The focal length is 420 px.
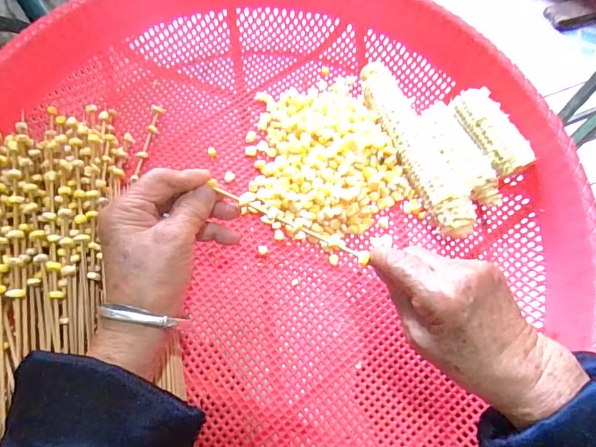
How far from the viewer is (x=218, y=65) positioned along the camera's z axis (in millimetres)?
430

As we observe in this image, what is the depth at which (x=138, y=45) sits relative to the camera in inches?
16.53

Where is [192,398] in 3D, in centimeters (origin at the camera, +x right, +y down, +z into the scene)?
(-8.1, 13.5, 32.1)

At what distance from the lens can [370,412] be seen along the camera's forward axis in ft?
1.065

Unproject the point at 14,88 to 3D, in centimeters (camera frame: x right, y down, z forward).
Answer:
(-24.7, -11.7, 36.3)

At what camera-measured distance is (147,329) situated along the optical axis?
0.240 meters

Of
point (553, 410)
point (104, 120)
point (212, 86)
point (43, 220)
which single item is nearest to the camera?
point (553, 410)

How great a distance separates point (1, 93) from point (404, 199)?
361 millimetres

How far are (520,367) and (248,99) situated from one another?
32.3cm

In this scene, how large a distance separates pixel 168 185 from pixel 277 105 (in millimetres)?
173

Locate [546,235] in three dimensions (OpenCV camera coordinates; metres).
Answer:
(0.208, 0.010, 0.348)

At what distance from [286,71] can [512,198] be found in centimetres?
25.1

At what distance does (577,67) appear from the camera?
108.7cm

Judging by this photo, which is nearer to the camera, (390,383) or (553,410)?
(553,410)

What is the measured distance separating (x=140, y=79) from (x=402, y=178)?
0.277 m

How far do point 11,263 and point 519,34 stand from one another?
1300 millimetres

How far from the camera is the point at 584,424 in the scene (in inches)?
8.94

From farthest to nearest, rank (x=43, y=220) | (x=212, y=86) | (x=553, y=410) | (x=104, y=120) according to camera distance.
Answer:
(x=212, y=86) > (x=104, y=120) > (x=43, y=220) > (x=553, y=410)

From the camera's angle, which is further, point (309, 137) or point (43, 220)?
point (309, 137)

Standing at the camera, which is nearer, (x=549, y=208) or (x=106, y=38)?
(x=549, y=208)

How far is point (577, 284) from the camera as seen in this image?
31.3 centimetres

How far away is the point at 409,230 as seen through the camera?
0.374 metres

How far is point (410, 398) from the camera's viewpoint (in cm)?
32.9
